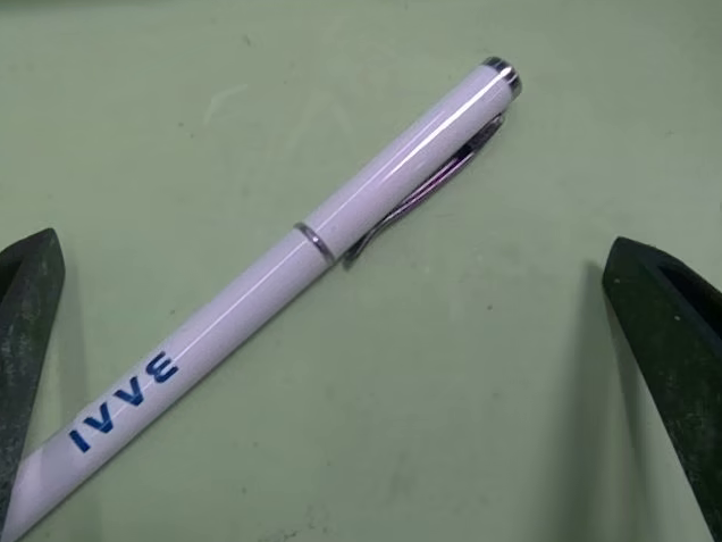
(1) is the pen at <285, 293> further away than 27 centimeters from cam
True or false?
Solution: False.
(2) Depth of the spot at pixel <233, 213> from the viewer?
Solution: 13.0 centimeters.
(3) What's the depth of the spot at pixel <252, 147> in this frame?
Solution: 13.2 centimeters.
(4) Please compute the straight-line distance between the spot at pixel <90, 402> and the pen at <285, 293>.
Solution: 3.8 centimeters.
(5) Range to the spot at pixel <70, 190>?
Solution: 12.7 centimeters.
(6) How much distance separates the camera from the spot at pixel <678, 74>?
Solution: 14.4 centimeters.
